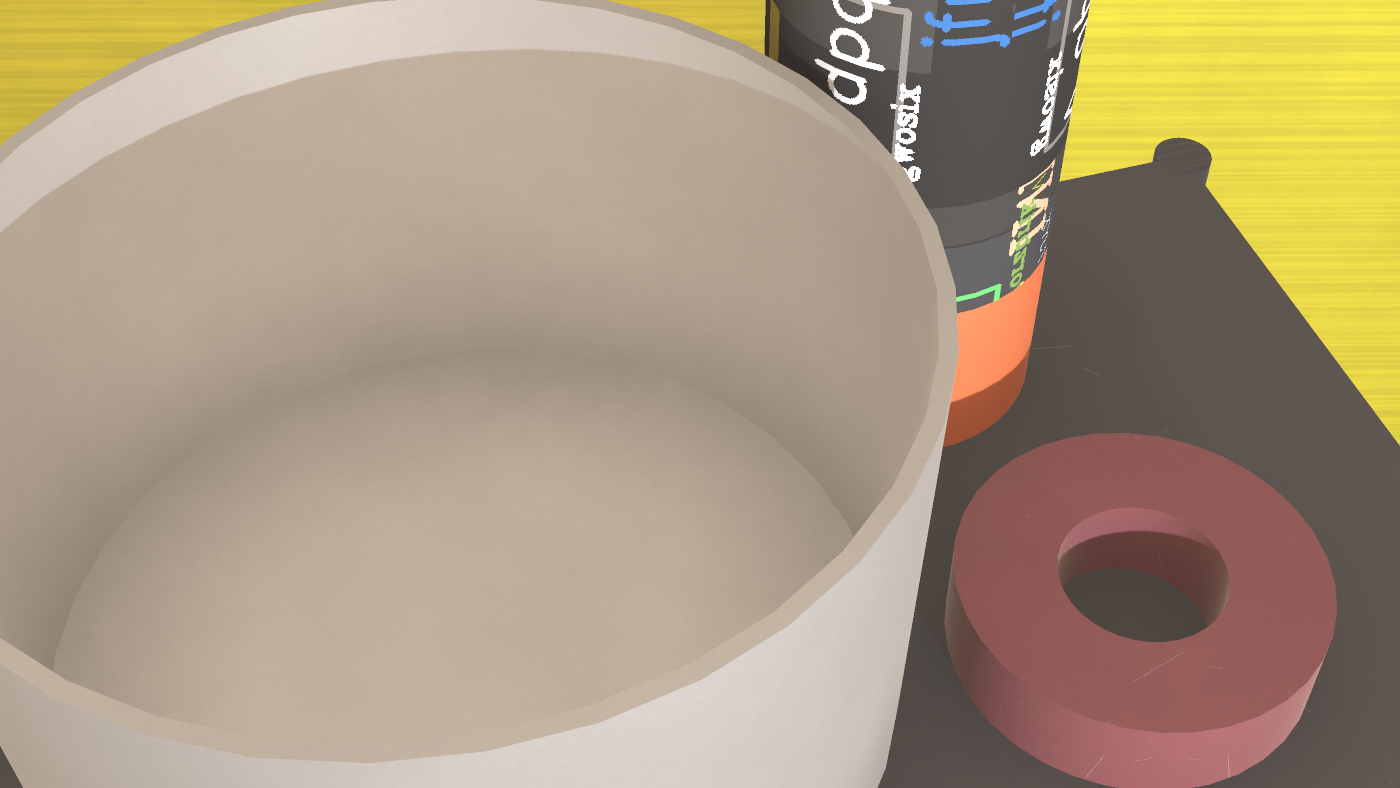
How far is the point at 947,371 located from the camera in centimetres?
28.9

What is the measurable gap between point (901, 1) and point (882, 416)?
76mm

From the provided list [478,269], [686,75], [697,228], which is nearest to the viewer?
[686,75]

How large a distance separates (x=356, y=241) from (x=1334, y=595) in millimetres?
205

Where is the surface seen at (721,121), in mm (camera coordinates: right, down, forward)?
(4, -51, 357)

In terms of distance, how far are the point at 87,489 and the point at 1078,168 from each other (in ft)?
1.781

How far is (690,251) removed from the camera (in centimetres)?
38.5

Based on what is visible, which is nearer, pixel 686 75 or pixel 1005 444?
pixel 686 75

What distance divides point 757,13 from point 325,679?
0.461 meters

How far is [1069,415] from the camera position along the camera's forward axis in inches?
16.23

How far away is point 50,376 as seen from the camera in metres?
0.353

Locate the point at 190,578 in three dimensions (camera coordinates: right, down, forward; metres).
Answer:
(-0.101, 0.037, 0.378)

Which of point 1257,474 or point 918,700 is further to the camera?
point 1257,474

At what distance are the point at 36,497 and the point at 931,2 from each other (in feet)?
0.612

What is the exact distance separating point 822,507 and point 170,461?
13.5 cm

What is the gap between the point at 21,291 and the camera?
13.32 inches

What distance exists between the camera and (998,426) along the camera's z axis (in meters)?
0.410

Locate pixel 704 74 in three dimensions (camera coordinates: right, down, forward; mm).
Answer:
(1, -59, 352)

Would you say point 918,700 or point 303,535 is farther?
point 303,535

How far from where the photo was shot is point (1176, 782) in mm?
346

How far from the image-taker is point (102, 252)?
1.164 feet

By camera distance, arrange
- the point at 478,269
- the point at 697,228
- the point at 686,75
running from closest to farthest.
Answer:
the point at 686,75, the point at 697,228, the point at 478,269

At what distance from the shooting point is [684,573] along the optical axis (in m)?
0.378
